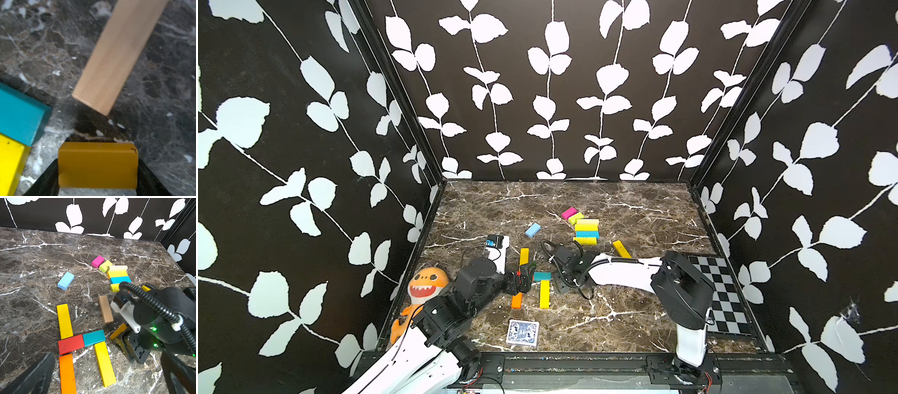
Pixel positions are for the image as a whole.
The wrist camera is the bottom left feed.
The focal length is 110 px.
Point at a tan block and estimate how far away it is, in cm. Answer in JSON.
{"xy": [105, 309], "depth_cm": 35.7}
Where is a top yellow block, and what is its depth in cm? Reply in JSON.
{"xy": [64, 321], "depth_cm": 29.8}
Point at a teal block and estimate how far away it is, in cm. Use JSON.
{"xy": [94, 338], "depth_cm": 29.9}
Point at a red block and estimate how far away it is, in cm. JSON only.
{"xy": [71, 344], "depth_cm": 27.5}
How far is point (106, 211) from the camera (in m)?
0.555
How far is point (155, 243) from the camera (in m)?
0.771
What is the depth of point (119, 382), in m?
0.277
